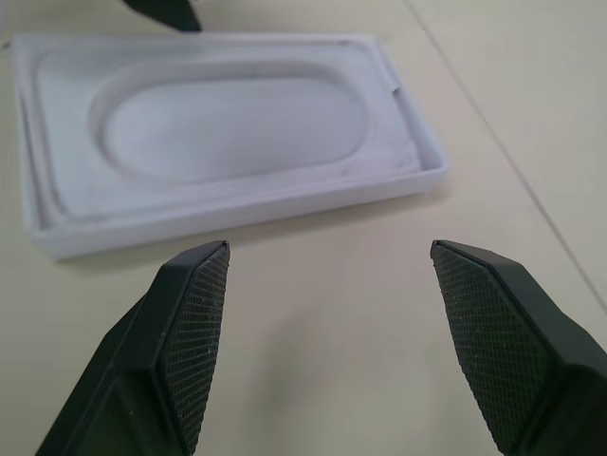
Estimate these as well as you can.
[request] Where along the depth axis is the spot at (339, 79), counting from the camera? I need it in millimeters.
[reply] 222 millimeters
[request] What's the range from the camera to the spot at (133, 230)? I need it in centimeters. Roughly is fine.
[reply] 15 centimeters
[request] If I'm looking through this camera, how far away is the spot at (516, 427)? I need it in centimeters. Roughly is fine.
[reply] 6 centimeters
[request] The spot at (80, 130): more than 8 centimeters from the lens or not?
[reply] yes
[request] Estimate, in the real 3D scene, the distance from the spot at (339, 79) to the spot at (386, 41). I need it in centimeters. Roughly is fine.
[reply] 7 centimeters
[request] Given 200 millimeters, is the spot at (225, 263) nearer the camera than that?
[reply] yes
